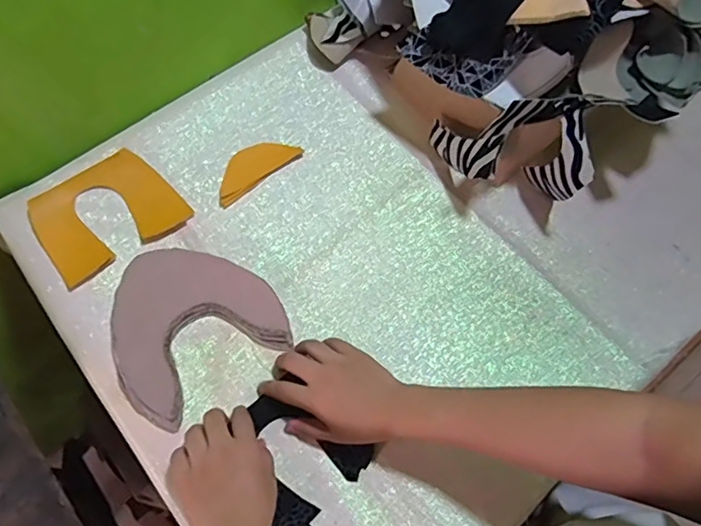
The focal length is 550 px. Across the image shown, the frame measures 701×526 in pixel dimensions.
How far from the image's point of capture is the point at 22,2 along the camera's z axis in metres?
0.491

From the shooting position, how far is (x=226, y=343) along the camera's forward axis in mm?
574

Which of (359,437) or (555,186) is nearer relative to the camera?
(359,437)

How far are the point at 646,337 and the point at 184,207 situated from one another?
51.7 centimetres

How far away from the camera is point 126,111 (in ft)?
2.167

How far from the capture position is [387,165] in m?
0.651

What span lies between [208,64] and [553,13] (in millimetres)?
408

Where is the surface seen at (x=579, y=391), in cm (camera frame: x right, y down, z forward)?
(16.5, 9.3, 39.7)

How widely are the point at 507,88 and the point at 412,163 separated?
143 millimetres

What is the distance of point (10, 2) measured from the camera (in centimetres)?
48.4

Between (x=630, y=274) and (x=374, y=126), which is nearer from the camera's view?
(x=630, y=274)

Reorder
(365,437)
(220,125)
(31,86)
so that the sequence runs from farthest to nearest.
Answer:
(220,125) > (31,86) > (365,437)

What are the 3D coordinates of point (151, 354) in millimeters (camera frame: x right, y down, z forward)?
(-196, 90, 546)

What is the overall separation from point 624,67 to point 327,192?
0.336 metres

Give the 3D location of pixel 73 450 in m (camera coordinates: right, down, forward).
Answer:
(-0.556, 0.377, 1.119)

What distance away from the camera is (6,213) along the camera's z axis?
1.962 feet

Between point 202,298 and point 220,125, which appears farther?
point 220,125

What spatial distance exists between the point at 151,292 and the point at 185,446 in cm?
17.3

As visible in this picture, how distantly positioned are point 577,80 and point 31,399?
98.9cm

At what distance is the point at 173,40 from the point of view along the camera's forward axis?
62.2 cm

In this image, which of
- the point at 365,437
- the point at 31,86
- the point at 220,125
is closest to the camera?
the point at 365,437

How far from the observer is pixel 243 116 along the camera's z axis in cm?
67.8

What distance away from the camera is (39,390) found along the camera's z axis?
983 millimetres
